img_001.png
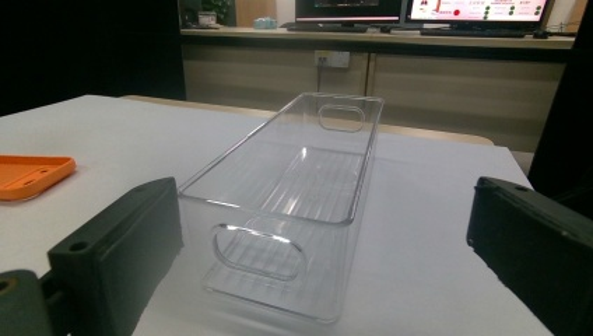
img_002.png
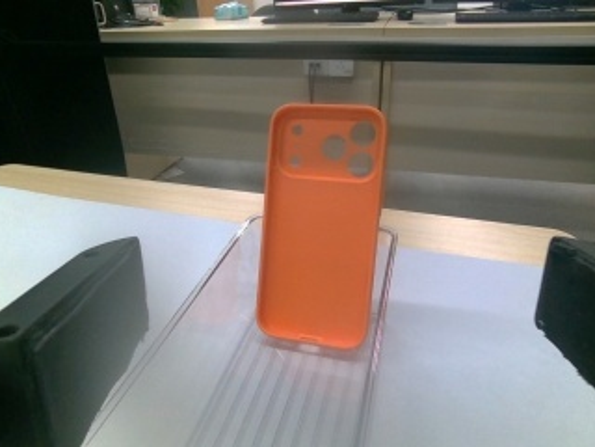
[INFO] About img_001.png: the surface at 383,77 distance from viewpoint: 1465 millimeters
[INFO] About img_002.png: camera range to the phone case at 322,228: 262 millimeters
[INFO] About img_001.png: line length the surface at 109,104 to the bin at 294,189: 479 millimeters
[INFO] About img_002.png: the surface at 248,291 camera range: 321 millimeters
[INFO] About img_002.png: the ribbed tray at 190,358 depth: 267 millimeters
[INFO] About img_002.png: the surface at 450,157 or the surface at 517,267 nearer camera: the surface at 517,267
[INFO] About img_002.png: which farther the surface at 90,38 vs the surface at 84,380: the surface at 90,38
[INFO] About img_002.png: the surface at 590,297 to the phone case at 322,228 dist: 191 millimeters
